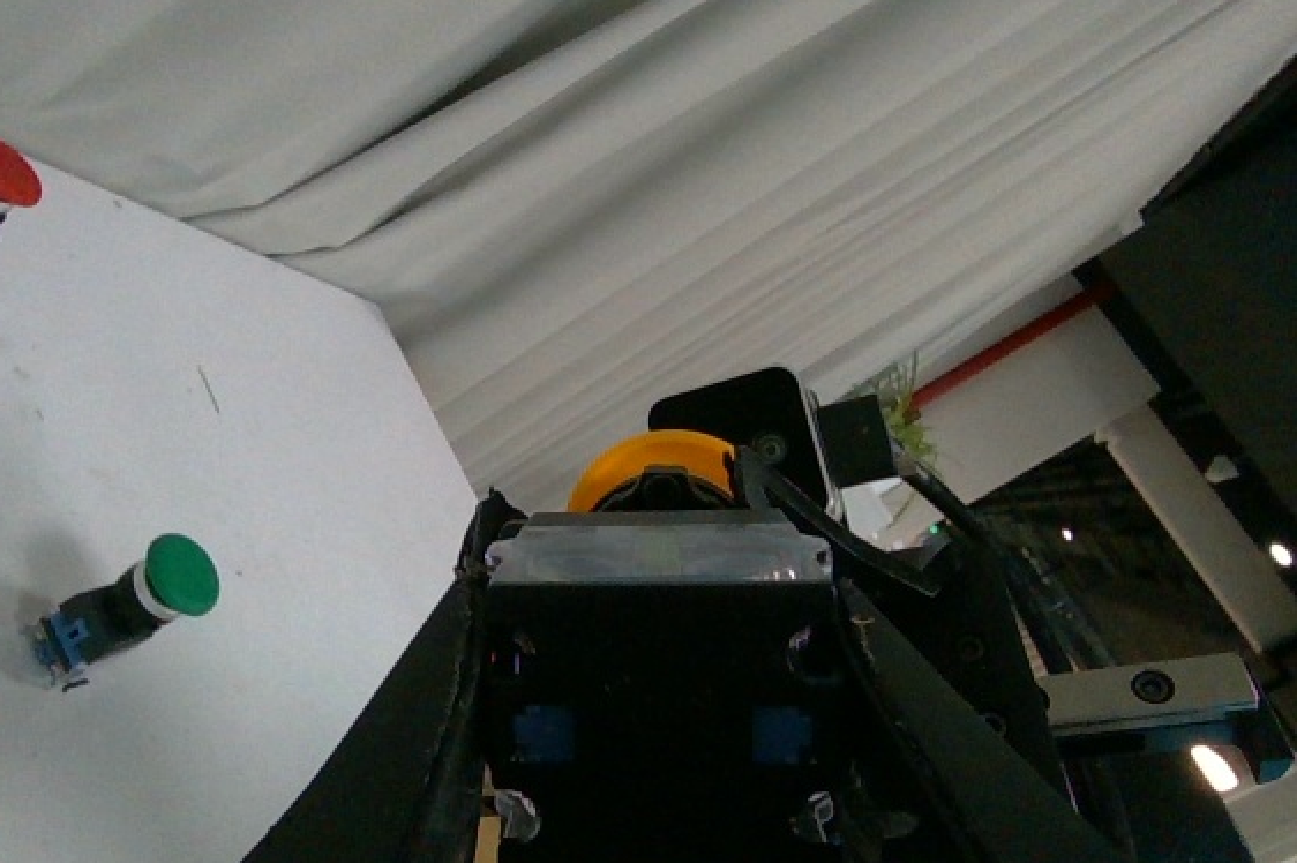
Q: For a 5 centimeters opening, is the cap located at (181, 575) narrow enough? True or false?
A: True.
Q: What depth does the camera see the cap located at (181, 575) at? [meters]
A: From the lens, the cap located at (181, 575) is about 0.39 meters away.
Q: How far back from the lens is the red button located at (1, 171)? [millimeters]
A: The red button located at (1, 171) is at a depth of 424 millimeters.
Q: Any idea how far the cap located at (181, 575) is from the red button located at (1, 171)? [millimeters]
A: The vector from the cap located at (181, 575) to the red button located at (1, 171) has a length of 208 millimeters.
